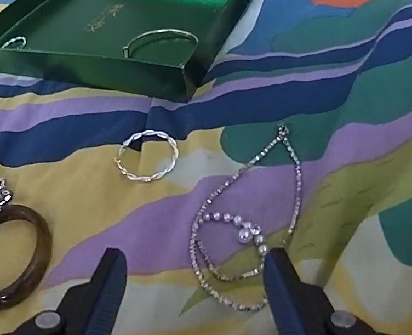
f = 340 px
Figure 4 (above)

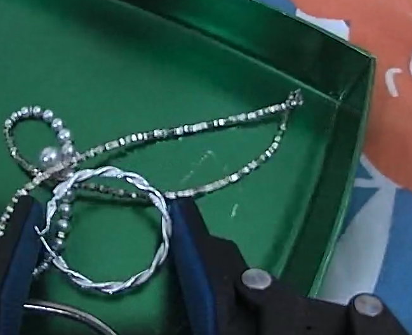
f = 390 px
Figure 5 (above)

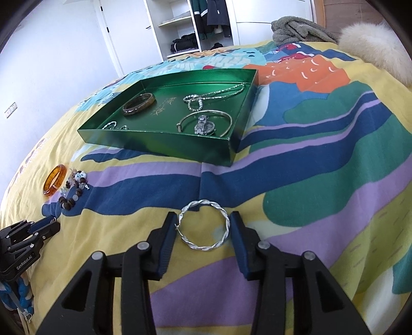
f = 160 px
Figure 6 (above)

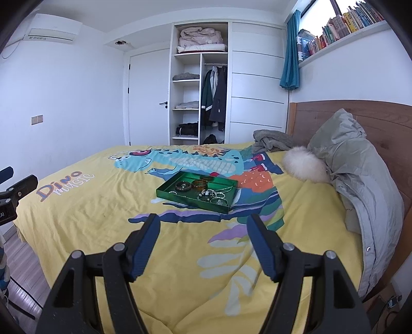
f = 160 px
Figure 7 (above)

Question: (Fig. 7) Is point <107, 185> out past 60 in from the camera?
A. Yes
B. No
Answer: B.

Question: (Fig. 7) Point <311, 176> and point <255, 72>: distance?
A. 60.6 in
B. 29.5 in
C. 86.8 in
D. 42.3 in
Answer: A.

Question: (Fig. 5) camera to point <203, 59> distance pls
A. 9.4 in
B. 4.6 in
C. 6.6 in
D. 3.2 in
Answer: C.

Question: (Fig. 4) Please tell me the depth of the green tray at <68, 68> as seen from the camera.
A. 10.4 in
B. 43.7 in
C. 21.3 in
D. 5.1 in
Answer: A.

